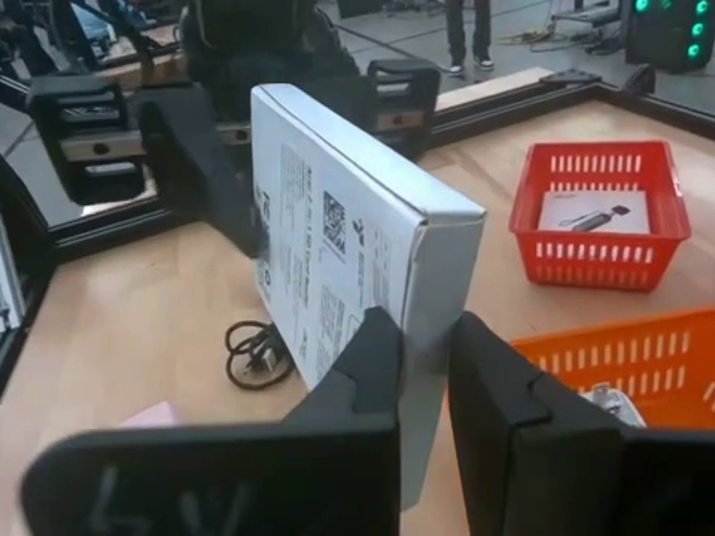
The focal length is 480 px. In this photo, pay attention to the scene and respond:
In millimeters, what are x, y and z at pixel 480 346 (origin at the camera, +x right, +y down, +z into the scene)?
(22, 14, 88)

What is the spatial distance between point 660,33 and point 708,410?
369.3 cm

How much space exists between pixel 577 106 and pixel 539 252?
1.327 feet

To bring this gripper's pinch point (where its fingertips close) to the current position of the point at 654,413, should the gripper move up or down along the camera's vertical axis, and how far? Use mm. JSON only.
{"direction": "down", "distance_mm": 64}

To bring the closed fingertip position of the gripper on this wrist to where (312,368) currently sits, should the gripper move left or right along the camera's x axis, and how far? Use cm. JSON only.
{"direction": "left", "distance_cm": 2.9}

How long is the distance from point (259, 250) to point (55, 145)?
0.10 m

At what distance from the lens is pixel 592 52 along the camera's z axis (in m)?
3.51

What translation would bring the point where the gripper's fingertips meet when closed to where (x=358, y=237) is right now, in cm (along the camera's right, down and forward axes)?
(-1.5, -2.5, 0.4)

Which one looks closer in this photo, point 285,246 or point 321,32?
point 285,246

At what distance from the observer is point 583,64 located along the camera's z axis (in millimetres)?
3348

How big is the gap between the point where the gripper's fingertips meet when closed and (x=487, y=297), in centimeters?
28.5

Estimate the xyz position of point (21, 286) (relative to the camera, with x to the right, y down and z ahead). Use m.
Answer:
(-0.347, 0.019, 0.516)

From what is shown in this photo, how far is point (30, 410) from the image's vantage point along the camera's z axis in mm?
379

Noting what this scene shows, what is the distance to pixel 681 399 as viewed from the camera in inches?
10.60

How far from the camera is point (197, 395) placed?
1.165ft

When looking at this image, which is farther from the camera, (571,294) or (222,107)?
(571,294)

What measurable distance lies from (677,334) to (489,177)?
1.023 ft

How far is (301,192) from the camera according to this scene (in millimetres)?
142

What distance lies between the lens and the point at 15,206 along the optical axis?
52.7 cm

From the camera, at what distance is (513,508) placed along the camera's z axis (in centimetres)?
6.5

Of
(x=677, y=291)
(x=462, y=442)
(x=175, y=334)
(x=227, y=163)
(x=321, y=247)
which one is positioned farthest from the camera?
(x=175, y=334)

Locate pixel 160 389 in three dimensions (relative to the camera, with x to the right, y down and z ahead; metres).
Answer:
(-0.147, 0.091, 0.369)

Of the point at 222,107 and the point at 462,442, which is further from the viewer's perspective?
the point at 222,107

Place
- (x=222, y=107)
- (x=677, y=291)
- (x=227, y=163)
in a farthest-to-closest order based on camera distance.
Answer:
1. (x=677, y=291)
2. (x=222, y=107)
3. (x=227, y=163)

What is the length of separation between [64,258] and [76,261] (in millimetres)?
14

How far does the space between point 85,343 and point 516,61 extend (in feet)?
12.47

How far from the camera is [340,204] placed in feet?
0.39
